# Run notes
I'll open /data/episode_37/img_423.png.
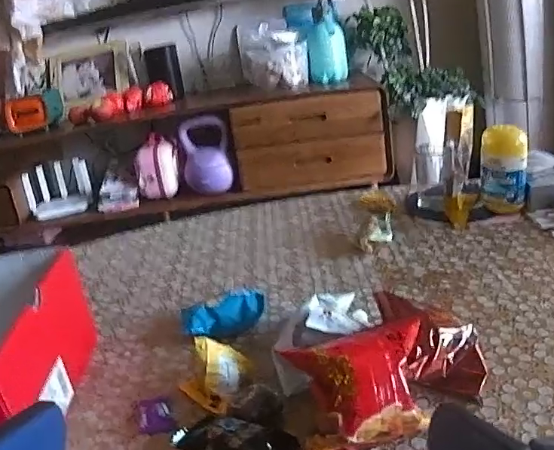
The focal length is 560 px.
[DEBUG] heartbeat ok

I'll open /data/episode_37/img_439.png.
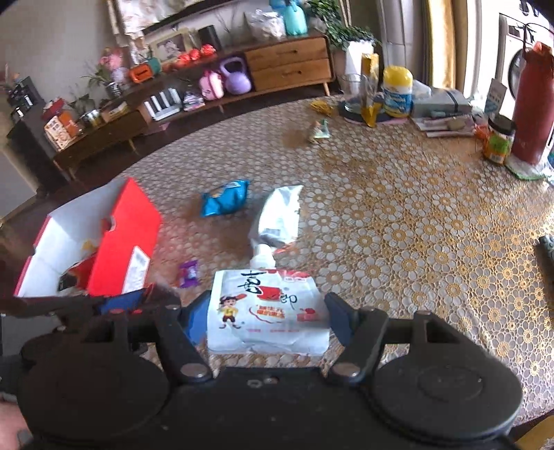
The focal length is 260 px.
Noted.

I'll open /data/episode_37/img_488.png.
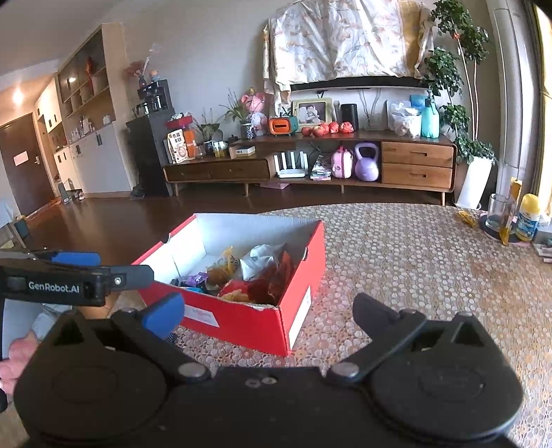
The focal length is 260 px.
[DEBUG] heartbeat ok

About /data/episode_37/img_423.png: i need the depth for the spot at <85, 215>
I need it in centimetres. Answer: 193.2
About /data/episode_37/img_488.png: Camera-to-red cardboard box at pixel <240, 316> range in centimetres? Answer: 29.8
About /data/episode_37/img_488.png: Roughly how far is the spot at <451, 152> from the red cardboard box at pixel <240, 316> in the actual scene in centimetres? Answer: 164.9
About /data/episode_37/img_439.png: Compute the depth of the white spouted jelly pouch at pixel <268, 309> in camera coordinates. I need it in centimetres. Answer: 12.7
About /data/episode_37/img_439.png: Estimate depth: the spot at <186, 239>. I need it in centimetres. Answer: 40.0
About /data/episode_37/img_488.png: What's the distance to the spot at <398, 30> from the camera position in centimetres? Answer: 125.8
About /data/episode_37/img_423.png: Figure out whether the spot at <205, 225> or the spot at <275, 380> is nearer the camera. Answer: spot at <275, 380>
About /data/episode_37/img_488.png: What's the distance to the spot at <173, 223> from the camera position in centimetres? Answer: 199.8
